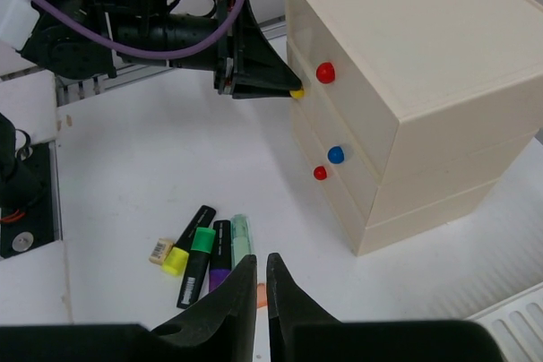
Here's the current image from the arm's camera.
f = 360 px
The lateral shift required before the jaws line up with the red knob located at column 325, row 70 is 0.05 meters right.
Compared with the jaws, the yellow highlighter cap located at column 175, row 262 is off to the left.
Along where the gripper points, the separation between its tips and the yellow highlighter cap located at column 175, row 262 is 0.16 meters.
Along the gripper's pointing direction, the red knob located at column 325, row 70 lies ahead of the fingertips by 0.23 meters.
